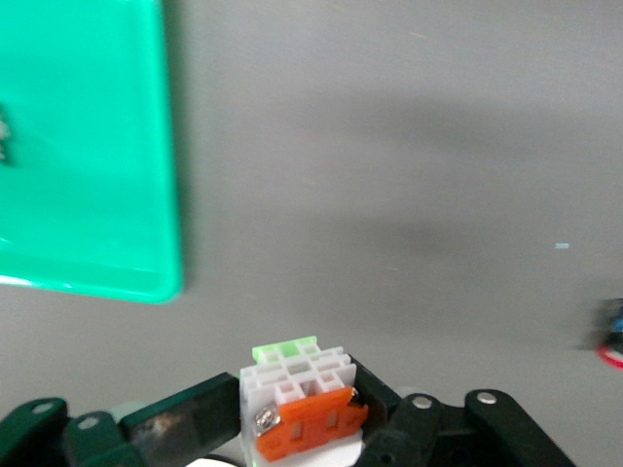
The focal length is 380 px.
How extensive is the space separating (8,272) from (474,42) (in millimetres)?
515

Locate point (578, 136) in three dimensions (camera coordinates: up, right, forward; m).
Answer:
(0.087, 0.228, 0.322)

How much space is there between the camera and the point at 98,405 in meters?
0.56

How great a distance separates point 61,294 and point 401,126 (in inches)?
17.32

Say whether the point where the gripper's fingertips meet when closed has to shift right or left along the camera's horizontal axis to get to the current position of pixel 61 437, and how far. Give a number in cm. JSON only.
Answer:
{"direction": "left", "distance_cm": 5.6}

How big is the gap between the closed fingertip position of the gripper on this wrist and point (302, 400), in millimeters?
56

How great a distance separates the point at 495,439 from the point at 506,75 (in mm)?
300

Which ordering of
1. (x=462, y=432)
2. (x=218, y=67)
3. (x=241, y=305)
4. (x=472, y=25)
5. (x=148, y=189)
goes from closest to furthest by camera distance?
(x=462, y=432) < (x=472, y=25) < (x=218, y=67) < (x=148, y=189) < (x=241, y=305)

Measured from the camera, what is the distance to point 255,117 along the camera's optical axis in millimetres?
335

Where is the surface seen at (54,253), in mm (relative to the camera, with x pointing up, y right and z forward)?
(-18, -296, 427)

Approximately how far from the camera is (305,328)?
1.499 feet

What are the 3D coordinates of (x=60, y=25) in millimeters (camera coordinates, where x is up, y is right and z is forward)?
(174, -208, 308)

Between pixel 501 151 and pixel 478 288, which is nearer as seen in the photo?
pixel 501 151

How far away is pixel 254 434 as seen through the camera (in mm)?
111

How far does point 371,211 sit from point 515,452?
0.970ft

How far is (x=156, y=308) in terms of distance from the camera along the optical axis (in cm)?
45.9

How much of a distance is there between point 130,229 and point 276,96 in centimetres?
21.4

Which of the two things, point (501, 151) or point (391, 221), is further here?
point (391, 221)

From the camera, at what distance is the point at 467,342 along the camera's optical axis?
0.45m

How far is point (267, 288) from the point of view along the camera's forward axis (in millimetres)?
430

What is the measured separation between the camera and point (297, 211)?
14.90 inches

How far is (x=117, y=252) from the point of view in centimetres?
42.0

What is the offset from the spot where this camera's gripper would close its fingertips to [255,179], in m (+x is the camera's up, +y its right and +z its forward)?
(0.118, -0.047, 0.201)

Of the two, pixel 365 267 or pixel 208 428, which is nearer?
pixel 208 428

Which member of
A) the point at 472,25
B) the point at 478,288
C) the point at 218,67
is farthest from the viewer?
the point at 478,288

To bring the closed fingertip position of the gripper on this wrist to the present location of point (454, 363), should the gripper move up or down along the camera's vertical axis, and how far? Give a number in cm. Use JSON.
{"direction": "down", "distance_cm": 9.4}

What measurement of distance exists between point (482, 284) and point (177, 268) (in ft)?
1.08
